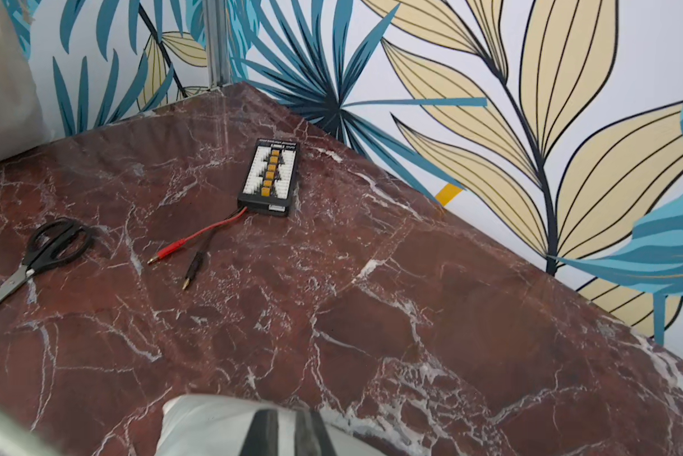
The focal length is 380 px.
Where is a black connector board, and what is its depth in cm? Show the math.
Location: (267, 194)
Endpoints: (247, 172), (295, 180)
Size in the image = sqrt((295 - 247)^2 + (180 - 172)^2) = 49 px
Actual size: about 6.8 cm
Distance from the camera = focal length * actual size / size in the image = 380 * 6.8 / 49 = 52.7 cm
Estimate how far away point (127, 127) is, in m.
0.624
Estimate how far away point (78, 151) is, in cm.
57.3
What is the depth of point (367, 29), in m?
0.514
